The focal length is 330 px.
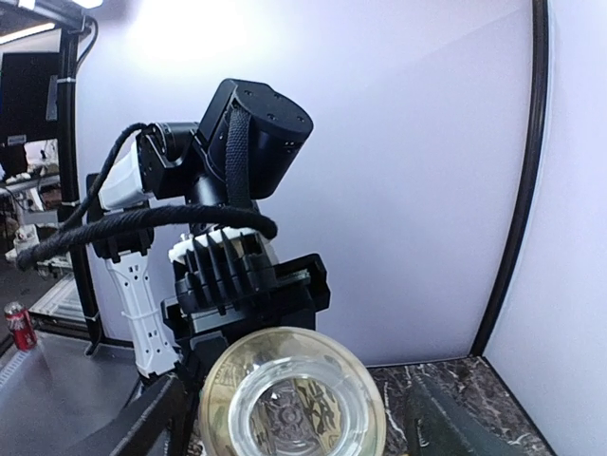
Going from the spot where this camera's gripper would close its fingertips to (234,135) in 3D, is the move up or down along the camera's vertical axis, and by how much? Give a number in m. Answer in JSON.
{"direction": "up", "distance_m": 0.106}

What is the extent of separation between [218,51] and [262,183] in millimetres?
434

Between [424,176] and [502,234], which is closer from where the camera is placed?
[424,176]

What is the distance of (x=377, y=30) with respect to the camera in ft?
1.695

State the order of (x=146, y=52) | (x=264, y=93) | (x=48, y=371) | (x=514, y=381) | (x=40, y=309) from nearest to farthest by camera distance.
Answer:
(x=264, y=93)
(x=146, y=52)
(x=48, y=371)
(x=514, y=381)
(x=40, y=309)

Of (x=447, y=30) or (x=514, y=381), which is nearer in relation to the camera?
(x=447, y=30)

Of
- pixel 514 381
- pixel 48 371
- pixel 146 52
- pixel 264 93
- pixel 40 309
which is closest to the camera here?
pixel 264 93

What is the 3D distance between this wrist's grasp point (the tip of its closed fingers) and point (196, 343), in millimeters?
87

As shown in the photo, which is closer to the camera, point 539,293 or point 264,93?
point 264,93

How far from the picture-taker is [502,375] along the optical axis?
0.663 metres

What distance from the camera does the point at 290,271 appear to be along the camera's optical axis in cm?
18.7

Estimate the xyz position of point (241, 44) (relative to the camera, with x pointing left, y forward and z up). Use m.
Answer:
(0.095, 0.511, 0.328)

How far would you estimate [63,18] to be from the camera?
382 mm

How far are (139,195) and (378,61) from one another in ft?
1.561

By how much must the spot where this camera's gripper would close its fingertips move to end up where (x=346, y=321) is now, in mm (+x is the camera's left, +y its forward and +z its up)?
(-118, 622, -159)

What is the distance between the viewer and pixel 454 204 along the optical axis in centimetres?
64.1

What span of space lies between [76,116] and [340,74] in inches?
20.56

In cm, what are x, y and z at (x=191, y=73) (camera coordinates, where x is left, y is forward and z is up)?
(18.7, 52.2, 28.0)

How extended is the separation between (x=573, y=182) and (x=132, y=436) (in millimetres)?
768

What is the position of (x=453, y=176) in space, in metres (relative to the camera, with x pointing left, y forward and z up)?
(-0.333, 0.620, 0.110)

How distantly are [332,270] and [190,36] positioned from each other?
21.14 inches

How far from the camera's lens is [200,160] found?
0.243 meters

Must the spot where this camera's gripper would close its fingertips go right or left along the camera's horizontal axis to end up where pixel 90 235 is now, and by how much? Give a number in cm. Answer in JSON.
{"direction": "left", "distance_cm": 7.9}

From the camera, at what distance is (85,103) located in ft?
1.696

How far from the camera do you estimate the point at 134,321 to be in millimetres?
437

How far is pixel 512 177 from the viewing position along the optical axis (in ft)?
2.070

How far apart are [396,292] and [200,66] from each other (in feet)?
2.023
